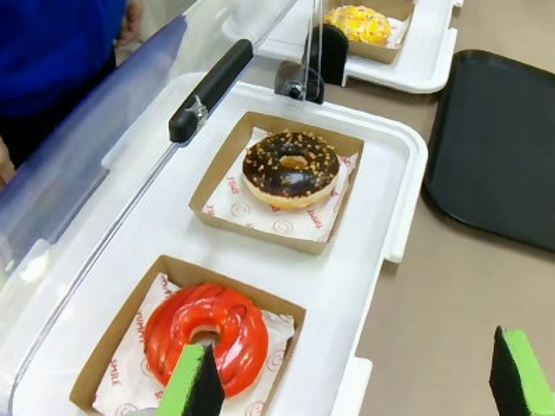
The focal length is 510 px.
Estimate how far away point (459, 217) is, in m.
0.49
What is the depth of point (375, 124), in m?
0.55
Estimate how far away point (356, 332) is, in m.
0.39
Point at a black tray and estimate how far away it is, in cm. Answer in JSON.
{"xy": [529, 161], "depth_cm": 56.9}
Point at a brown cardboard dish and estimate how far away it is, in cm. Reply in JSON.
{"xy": [346, 145], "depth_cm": 53.0}
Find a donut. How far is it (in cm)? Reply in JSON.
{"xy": [212, 307], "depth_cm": 36.4}
